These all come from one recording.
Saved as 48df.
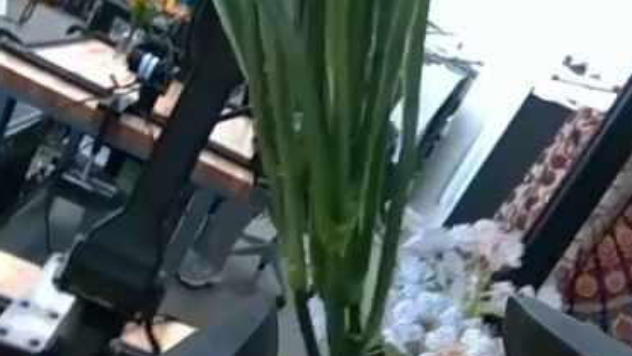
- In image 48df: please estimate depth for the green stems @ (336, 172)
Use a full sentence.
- From the look of it, the green stems @ (336, 172) are 0.11m from the camera.
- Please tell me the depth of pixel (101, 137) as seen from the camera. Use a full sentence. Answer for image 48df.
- Pixel (101, 137) has a depth from the camera of 1.50m.
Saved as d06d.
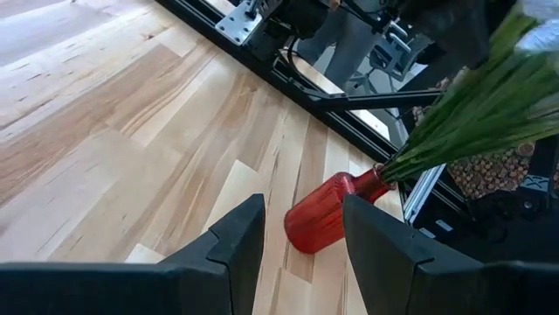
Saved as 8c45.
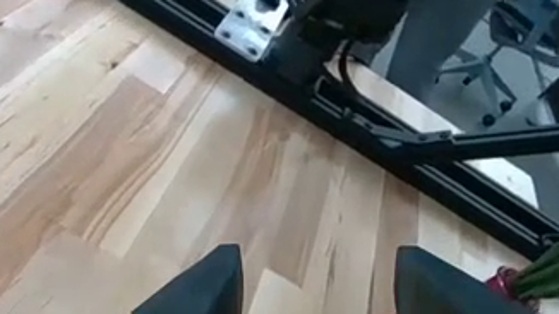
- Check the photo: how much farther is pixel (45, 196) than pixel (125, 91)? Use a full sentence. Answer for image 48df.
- Along the optical axis, pixel (45, 196) is offset behind pixel (125, 91) by 0.56m.
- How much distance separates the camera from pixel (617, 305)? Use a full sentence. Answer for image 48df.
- Pixel (617, 305) has a depth from the camera of 2.25m.
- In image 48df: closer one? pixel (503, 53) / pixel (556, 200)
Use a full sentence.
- Comparing pixel (503, 53) and pixel (556, 200), the smaller distance from the camera belongs to pixel (556, 200).
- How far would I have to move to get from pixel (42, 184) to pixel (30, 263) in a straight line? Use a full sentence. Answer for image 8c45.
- The segment joining pixel (42, 184) and pixel (30, 263) has a length of 0.06m.
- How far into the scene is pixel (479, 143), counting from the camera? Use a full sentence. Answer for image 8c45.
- The camera sees pixel (479, 143) at a depth of 0.53m.
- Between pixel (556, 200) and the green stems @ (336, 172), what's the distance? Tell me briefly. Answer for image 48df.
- Straight-line distance, pixel (556, 200) to the green stems @ (336, 172): 0.48m.
